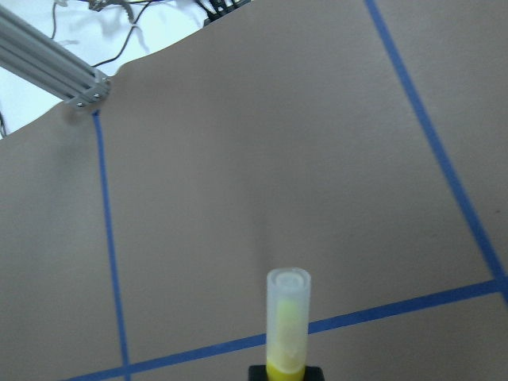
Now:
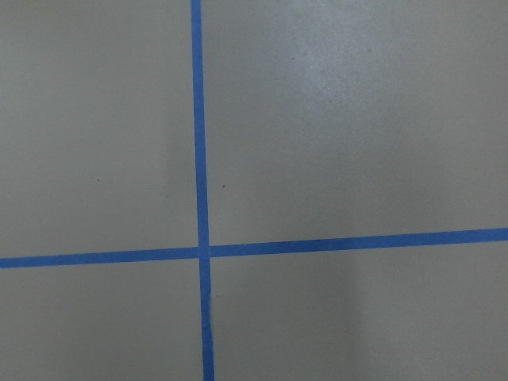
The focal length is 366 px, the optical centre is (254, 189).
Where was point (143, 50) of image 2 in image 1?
[358, 109]
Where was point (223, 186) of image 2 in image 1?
[493, 212]
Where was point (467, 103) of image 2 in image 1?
out of view
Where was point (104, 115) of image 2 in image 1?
[336, 175]
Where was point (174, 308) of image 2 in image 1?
[481, 356]
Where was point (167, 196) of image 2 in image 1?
[430, 236]
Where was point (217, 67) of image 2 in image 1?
[442, 103]
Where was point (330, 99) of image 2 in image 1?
out of view
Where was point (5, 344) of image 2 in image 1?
out of view
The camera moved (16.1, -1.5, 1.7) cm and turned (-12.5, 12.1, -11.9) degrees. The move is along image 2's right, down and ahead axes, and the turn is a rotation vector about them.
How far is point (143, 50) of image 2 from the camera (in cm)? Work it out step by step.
In image 1: (358, 109)
Lens distortion: small
Corrected for the turn = (358, 109) rotated by (12.5, -12.1, 11.9) degrees = (305, 42)
Disparity in x = 305 − 143 = 162 px
Pixels from centre = 305 − 254 = 51 px
Depth = (focal length × move right − pixels from centre × move ahead) ÷ disparity = (366 × 16.1 − 51 × 1.7) ÷ 162 = (5892.6 − 86.7) ÷ 162 = 5805.9 ÷ 162 = 35.8 cm
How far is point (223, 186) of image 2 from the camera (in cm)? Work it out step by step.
In image 1: (493, 212)
Lens distortion: small
Corrected for the turn = (493, 212) rotated by (12.5, -12.1, 11.9) degrees = (394, 170)
Disparity in x = 394 − 223 = 171 px
Pixels from centre = 394 − 254 = 140 px
Depth = (focal length × move right − pixels from centre × move ahead) ÷ disparity = (366 × 16.1 − 140 × 1.7) ÷ 171 = (5892.6 − 238) ÷ 171 = 5654.6 ÷ 171 = 33.1 cm
